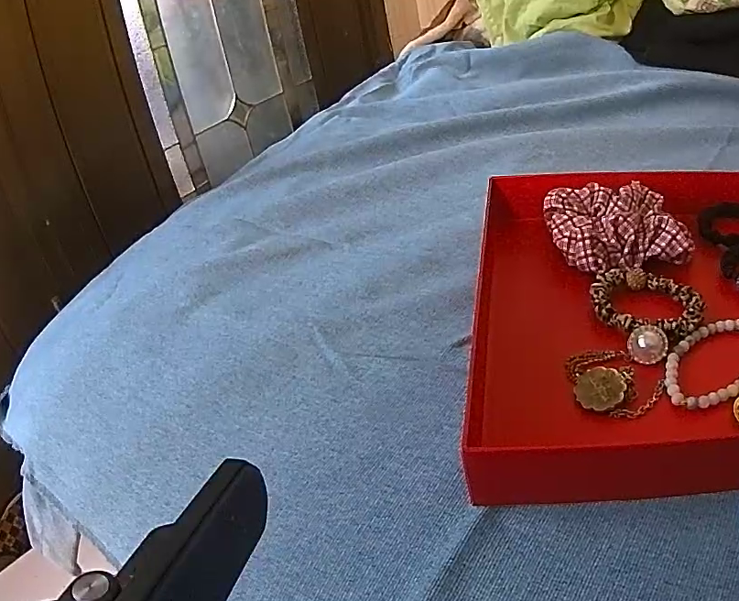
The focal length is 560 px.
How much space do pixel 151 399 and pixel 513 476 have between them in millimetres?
228

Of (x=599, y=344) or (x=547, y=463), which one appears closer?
(x=547, y=463)

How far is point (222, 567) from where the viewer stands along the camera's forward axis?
0.093m

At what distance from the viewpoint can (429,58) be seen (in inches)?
29.89

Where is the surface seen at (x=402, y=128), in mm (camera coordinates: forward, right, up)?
(537, 28, 168)

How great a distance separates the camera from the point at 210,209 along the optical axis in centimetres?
50.2

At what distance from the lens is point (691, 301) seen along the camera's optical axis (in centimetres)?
26.1

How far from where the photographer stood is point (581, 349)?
10.49 inches

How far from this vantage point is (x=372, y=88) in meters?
0.732

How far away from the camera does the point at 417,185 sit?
454mm

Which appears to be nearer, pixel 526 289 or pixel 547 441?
pixel 547 441

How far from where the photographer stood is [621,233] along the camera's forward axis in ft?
0.988

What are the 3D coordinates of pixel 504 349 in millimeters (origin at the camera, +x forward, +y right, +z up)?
(280, 68, -25)

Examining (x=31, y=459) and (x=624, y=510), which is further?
(x=31, y=459)

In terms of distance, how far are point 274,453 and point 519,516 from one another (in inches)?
4.84

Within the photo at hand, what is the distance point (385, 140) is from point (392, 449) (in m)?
0.357

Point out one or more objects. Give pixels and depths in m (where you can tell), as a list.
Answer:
- wooden glass door (6, 9)
- checked scrunchie (616, 224): 0.301 m
- red tray (500, 457): 0.191 m

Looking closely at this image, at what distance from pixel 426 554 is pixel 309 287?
20.7 cm
